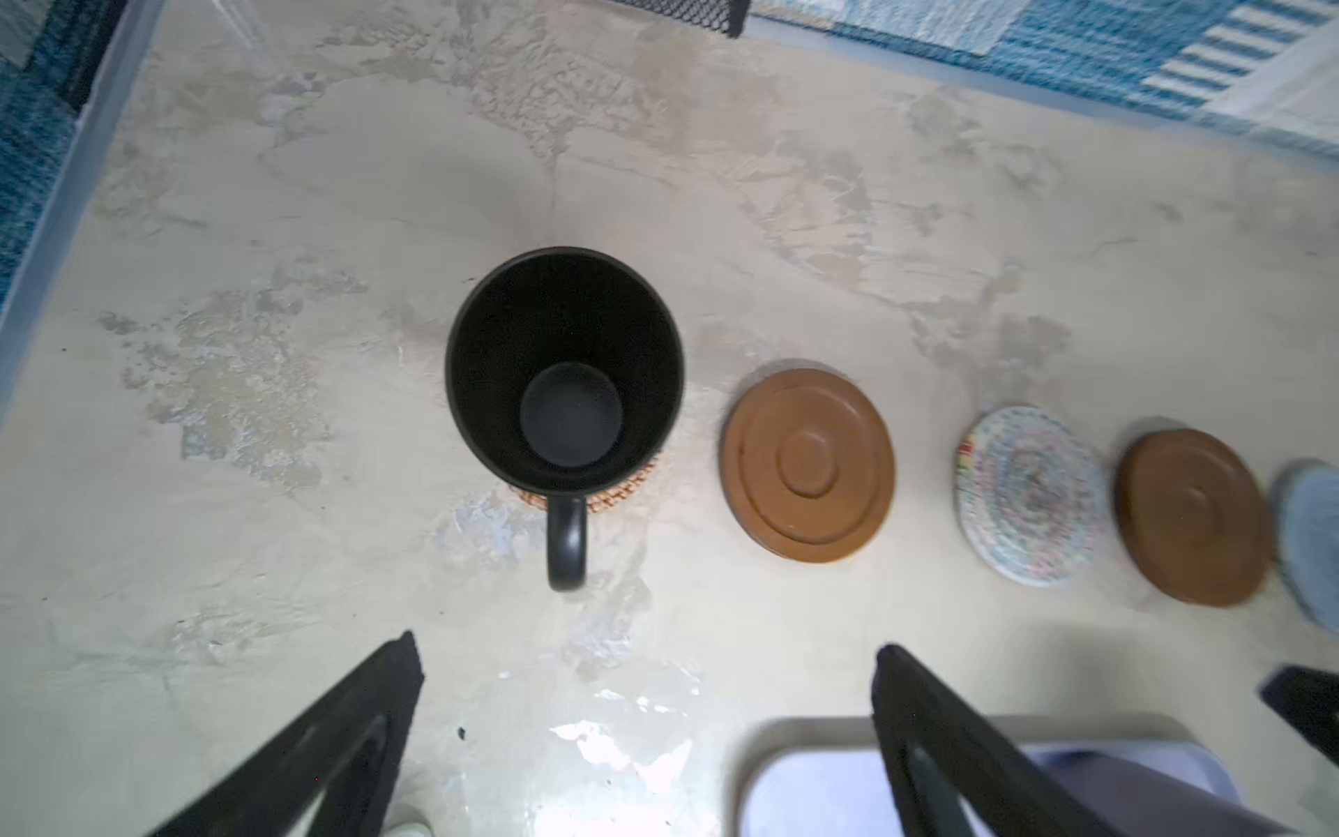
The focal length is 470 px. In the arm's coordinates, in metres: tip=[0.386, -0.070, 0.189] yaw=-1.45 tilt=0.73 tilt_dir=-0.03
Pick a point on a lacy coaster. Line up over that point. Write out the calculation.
Lacy coaster: pixel (1029, 492)
Going straight down, the gripper lands at: (598, 584)
Offset right in the picture ~ 0.277 m
Offset up in the picture ~ 0.048 m
Picture right, in the arm's axes = (cos(yaw), sin(yaw)) = (cos(-1.45), sin(-1.45)) = (0.121, -0.993)
Picture up, in the arm's axes = (-sin(yaw), cos(yaw)) = (0.993, 0.121)
Move = offset right * picture right + offset up * picture up = 0.277 * (0.121, -0.993) + 0.048 * (0.993, 0.121) = (0.081, -0.269) m
Goal = tip + move = (0.386, -0.070) + (0.081, -0.269) = (0.467, -0.339) m
Length of the move = sqrt(0.081**2 + (-0.269)**2) = 0.281 m
Already lined up (within 0.02 m)? 0.281 >= 0.02, so no
